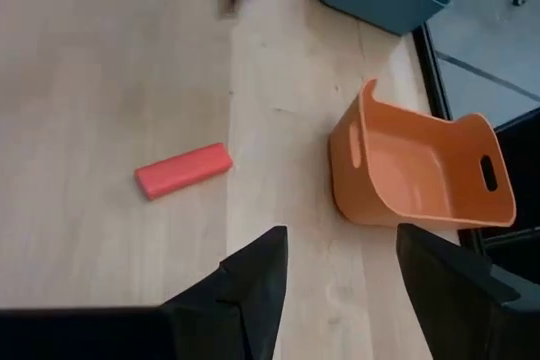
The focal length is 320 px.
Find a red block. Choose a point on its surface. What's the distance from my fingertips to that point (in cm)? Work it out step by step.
Where the fingertips would meet: at (342, 236), depth ≈ 10.9 cm
Red block: at (190, 168), depth ≈ 26.7 cm
Ahead = object depth - fingertip depth = 26.7 - 10.9 = 15.8 cm
Right of the fingertips ≈ -11.0 cm
Down from the fingertips ≈ -2.9 cm
Distance = √(ahead² + right² + down²) = √(15.8² + (-11.0)² + (-2.9)²) = 19.5 cm
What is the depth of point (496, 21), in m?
2.920
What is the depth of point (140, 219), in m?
0.248
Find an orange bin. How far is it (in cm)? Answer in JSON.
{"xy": [419, 170], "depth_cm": 42.0}
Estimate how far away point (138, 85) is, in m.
0.282
